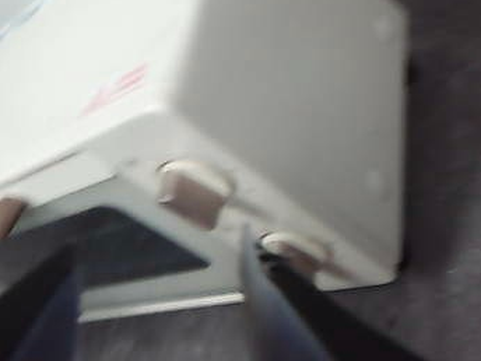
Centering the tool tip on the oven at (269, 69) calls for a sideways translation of 2.0 inches to the right.
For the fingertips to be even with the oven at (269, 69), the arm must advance 7.7 inches.
